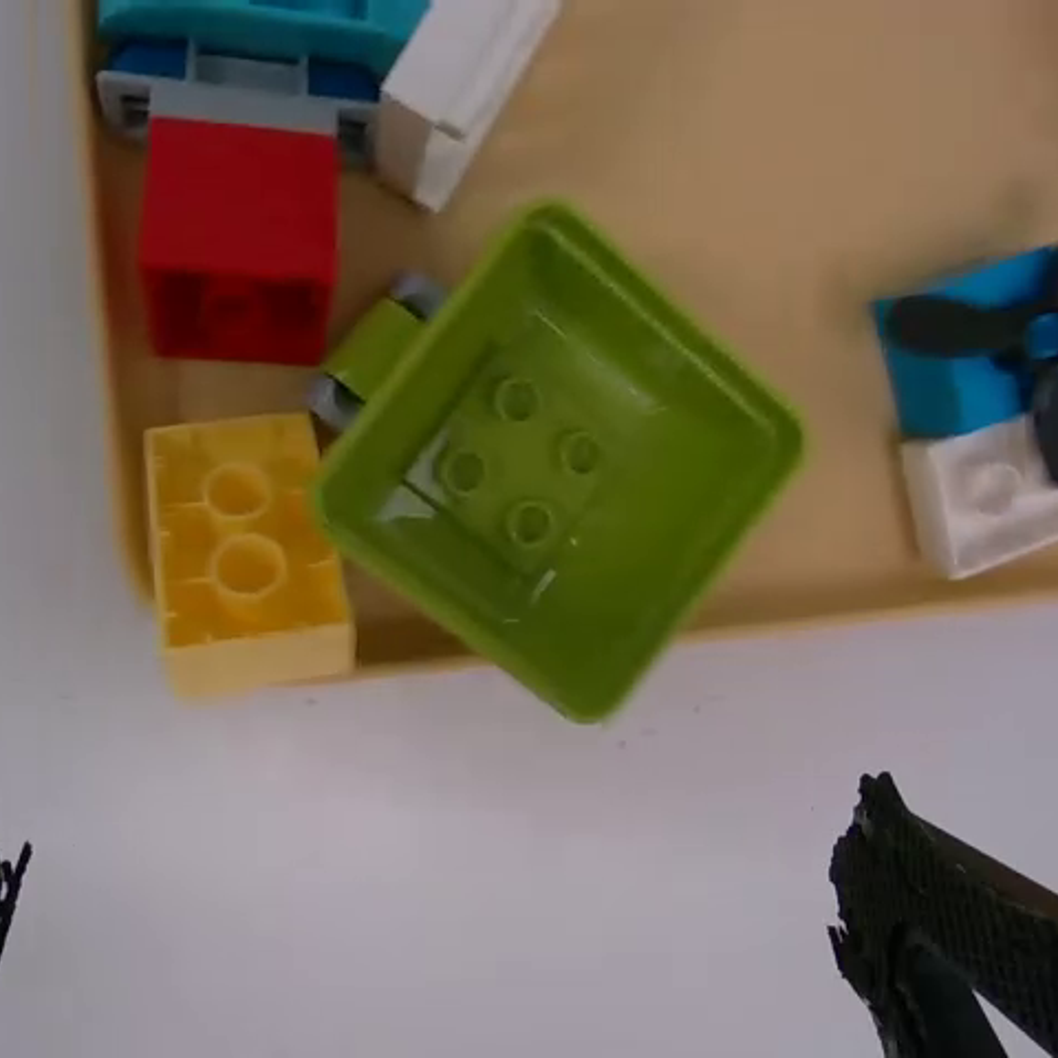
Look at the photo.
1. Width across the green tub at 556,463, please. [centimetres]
Around 6.3 cm across.
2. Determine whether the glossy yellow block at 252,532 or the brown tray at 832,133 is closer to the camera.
Pretty sure it's the glossy yellow block.
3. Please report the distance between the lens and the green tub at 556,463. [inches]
Its depth is about 6.5 in.
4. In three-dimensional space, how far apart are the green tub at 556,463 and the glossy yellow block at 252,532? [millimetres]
It's about 59 mm.
